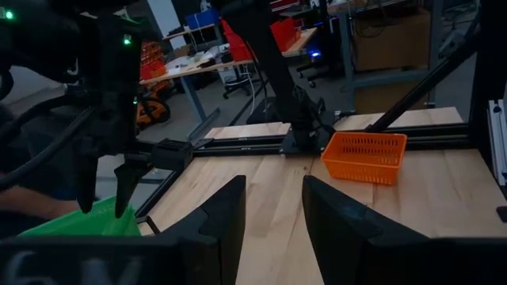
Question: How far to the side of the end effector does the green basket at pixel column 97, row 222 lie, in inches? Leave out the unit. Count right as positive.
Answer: -8.7

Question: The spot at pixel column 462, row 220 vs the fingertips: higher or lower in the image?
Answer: lower

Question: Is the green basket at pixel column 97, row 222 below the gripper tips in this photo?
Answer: yes

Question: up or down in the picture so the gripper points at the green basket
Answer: down

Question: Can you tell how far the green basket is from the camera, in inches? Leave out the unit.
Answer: 13.4

